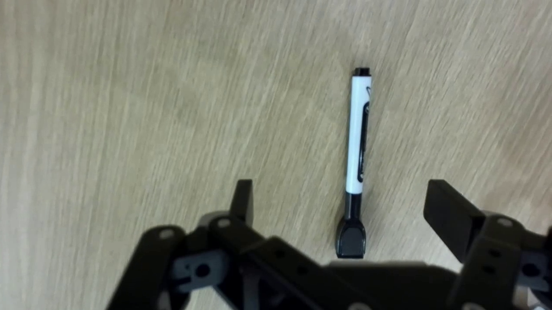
Query: Point to the desk, then give the depth in cm.
Result: <127, 106>, 19.1 cm
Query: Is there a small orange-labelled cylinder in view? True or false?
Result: False.
